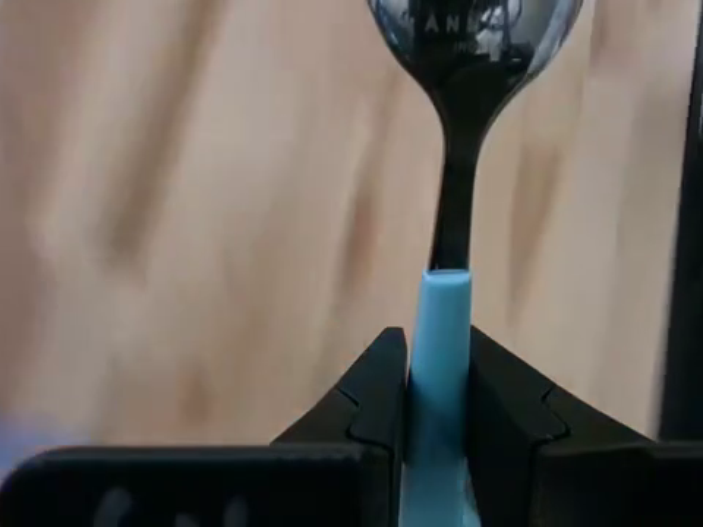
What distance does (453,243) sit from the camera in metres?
0.086

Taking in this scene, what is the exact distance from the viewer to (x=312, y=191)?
24.4 cm

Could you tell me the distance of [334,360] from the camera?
0.237 meters

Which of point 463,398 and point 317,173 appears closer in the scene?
point 463,398

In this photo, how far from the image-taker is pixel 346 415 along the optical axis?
0.213ft

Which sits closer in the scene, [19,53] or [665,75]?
[19,53]

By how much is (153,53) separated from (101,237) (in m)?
0.090

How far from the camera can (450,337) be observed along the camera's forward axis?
8.4 centimetres

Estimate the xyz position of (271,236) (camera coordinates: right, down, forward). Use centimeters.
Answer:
(-3.8, -1.3, 23.6)

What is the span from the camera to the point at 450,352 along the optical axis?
84mm

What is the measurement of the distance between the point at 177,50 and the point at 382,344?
0.204 meters

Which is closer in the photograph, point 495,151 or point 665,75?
point 495,151

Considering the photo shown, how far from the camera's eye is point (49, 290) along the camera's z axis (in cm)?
20.9

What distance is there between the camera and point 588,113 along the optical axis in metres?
0.297

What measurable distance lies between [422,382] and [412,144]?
199 mm

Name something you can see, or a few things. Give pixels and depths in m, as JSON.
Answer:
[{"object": "blue-handled spoon", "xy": [441, 316], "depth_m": 0.084}]

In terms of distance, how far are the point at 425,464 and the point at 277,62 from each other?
21.9cm

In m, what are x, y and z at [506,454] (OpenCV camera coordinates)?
(0.023, 0.029, 0.069)
